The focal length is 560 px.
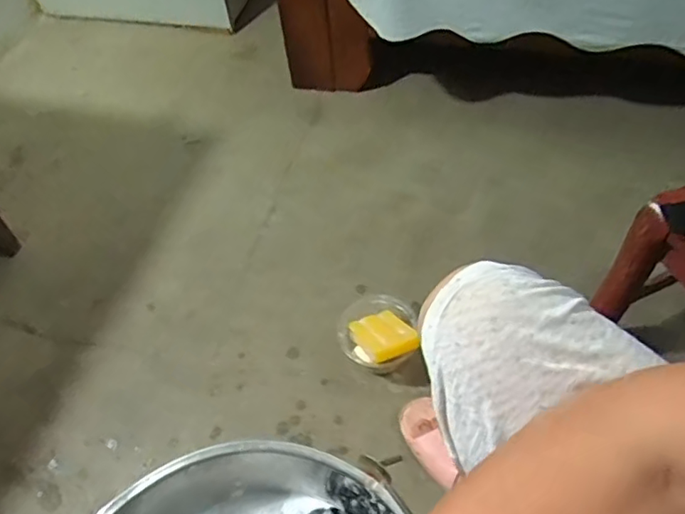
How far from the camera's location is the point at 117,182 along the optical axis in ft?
3.58

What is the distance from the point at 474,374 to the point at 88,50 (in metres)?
1.44

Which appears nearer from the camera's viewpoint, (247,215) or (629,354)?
(629,354)

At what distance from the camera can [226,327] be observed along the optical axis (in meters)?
0.91

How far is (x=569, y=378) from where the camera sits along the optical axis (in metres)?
0.36

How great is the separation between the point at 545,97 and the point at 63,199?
3.266 feet

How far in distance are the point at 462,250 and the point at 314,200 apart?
0.29 metres

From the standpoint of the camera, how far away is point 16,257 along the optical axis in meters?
1.01

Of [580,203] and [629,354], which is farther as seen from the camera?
[580,203]

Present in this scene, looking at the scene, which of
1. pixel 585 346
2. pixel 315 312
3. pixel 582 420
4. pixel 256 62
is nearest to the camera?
pixel 582 420

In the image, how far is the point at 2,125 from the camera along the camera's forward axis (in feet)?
4.24

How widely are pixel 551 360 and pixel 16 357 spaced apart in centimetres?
81.7

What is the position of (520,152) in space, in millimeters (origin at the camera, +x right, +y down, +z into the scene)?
(348, -204, 1112)

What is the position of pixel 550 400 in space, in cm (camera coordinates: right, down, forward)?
(13.4, 9.3, 36.7)

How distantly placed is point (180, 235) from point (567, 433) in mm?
872

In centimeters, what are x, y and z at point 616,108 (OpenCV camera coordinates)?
(57.5, -31.2, 119.8)

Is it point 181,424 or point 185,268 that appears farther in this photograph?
point 185,268

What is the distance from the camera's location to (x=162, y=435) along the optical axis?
0.80 metres

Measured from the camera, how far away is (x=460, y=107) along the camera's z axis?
1.23 meters

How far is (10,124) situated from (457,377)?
130.9 centimetres

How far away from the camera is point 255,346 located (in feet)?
2.91

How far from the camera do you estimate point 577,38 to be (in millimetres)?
1015

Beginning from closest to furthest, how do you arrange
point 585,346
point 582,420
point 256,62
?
1. point 582,420
2. point 585,346
3. point 256,62
